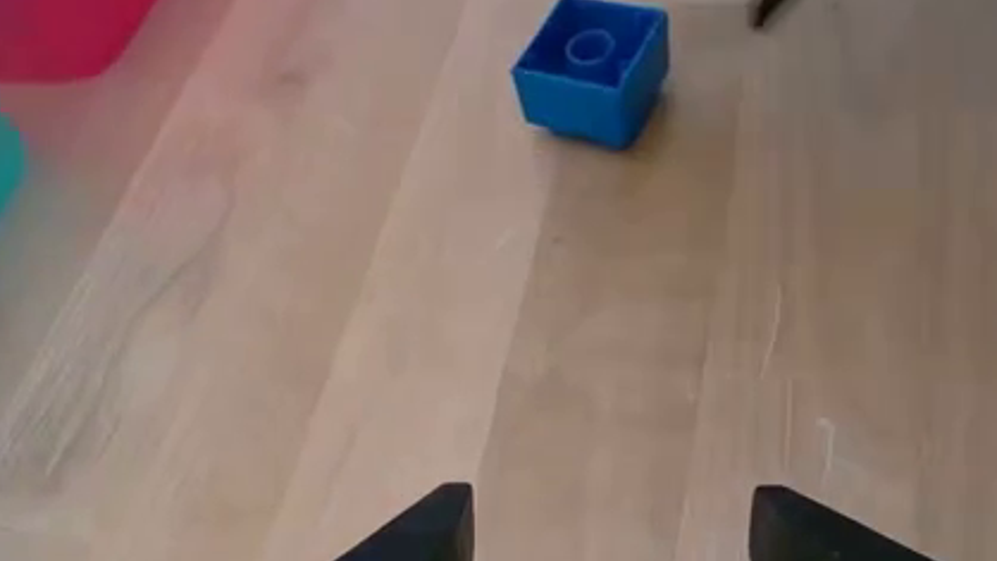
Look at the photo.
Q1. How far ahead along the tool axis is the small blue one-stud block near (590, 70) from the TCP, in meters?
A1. 0.124 m

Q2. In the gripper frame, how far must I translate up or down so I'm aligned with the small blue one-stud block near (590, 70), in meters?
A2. 0.067 m up

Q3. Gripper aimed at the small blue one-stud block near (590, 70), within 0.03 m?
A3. No

